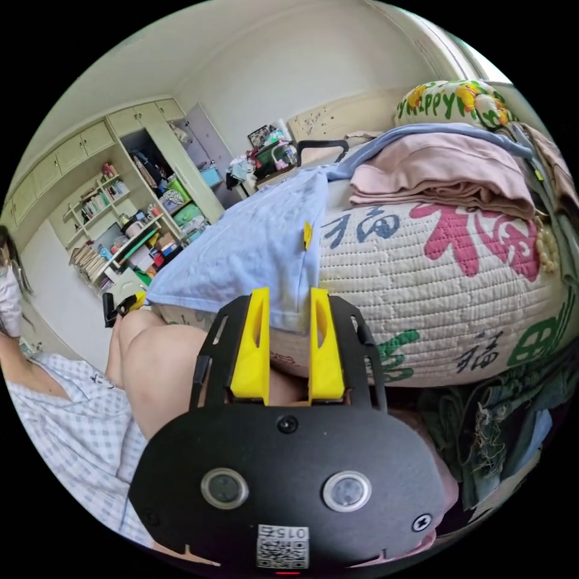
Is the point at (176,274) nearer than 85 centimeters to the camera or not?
yes
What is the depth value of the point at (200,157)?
208 centimeters
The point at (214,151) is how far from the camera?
201 centimeters
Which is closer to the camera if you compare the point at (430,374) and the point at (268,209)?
the point at (430,374)
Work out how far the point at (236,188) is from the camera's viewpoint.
200 centimeters
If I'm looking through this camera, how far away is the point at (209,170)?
218 centimeters
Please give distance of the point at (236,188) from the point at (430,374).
254 centimeters
